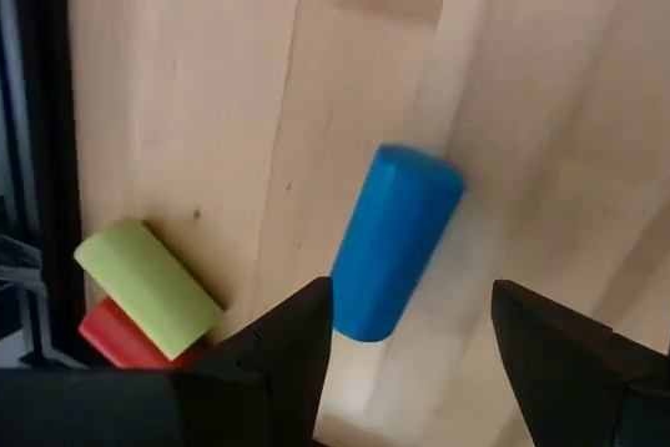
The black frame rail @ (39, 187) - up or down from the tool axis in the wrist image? up
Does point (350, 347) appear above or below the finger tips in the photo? below
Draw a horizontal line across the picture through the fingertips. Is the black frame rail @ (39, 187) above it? yes
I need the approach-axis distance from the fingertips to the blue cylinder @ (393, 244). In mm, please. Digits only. 18
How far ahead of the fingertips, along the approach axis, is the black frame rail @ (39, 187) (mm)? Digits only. 76
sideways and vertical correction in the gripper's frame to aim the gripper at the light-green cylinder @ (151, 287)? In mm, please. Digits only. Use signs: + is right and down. -102, 27
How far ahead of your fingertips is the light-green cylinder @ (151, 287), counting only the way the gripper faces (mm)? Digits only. 56
